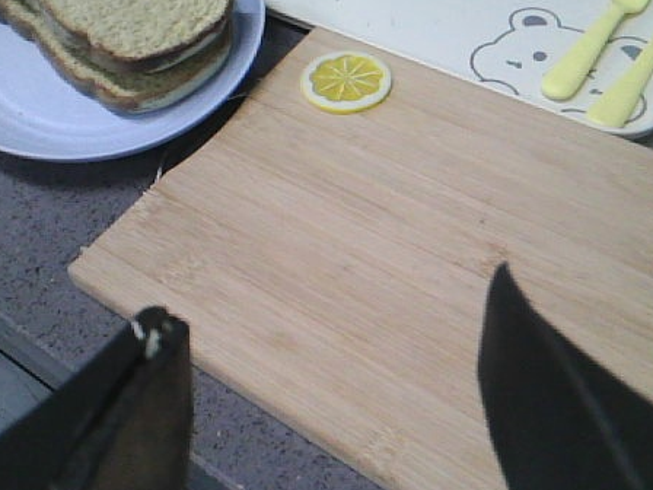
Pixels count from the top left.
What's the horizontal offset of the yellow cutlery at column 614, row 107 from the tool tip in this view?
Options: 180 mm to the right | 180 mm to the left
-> 180 mm to the right
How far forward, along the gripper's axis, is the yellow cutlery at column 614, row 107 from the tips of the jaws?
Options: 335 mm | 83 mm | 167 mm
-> 335 mm
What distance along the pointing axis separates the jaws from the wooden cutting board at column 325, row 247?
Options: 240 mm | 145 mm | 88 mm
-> 240 mm
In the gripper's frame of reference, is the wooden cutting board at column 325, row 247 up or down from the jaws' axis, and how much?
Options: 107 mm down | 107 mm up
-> 107 mm down
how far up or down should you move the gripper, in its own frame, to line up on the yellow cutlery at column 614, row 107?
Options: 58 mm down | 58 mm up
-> 58 mm down
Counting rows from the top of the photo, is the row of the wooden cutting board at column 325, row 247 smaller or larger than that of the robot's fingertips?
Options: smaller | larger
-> smaller
